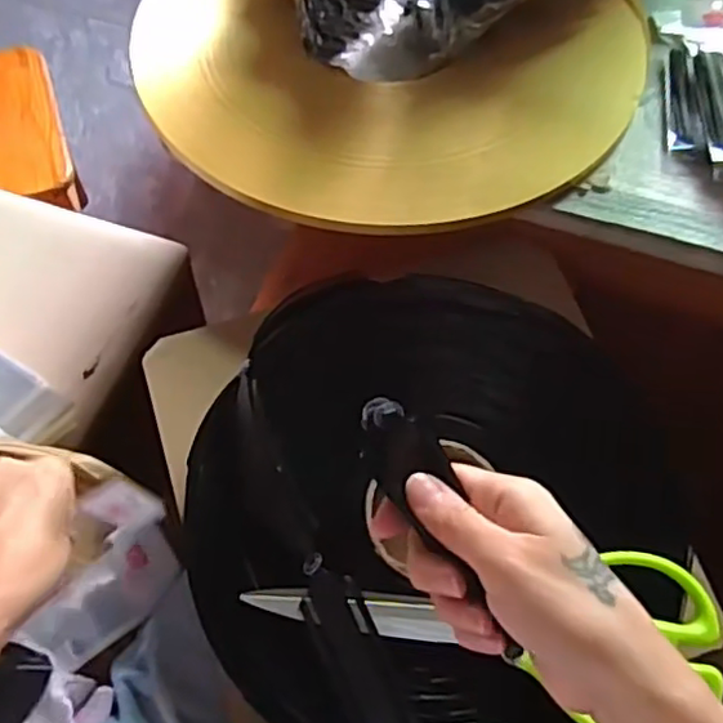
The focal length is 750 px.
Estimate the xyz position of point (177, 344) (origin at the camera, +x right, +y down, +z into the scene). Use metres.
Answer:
(-0.124, -0.011, 0.503)

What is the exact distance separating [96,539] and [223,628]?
0.113m

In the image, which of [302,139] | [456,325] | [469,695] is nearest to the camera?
[469,695]

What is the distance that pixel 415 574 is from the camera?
31.7 centimetres

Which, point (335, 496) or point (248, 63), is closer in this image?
point (335, 496)

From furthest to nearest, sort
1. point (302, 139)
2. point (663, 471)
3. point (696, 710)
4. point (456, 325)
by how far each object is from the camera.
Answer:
point (663, 471) → point (302, 139) → point (456, 325) → point (696, 710)

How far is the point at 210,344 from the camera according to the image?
0.506 metres

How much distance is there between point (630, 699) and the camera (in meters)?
0.269

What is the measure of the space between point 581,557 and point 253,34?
0.463 m

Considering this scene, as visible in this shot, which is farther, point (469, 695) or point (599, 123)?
point (599, 123)

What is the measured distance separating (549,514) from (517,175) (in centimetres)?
28.6

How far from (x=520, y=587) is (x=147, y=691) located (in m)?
0.261

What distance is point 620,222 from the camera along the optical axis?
50.1cm

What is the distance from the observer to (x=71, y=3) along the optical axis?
58.23 inches

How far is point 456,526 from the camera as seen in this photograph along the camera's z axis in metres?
0.304

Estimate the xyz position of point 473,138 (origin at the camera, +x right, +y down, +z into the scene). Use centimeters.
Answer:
(7.8, -15.6, 52.9)

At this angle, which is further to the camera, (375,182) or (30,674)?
(375,182)

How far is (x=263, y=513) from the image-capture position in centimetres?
42.6

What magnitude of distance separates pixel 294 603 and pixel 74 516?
0.150m

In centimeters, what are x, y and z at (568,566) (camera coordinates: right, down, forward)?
(7.6, 7.5, 28.2)

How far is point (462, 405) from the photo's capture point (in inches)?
18.47

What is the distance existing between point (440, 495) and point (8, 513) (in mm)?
212

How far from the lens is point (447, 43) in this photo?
0.538 meters
